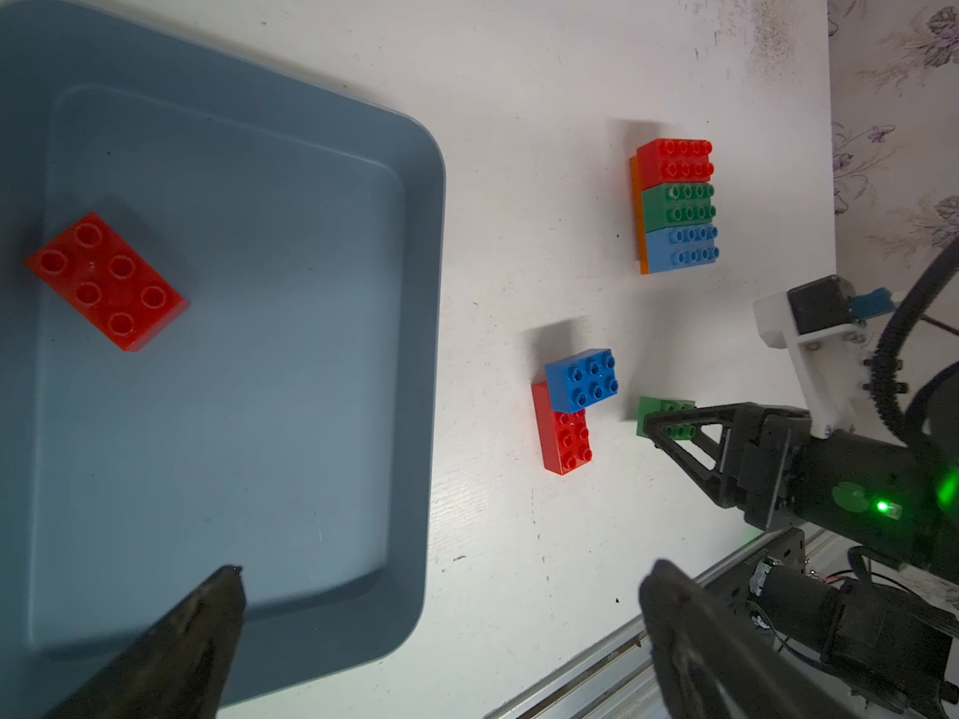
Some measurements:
To line up with the red brick at (105, 278), the gripper should sidestep left.
In the camera's frame, moving the red brick at (105, 278) to where the tray at (419, 248) is takes 12.9 cm right, 2.9 cm up and 7.0 cm forward.
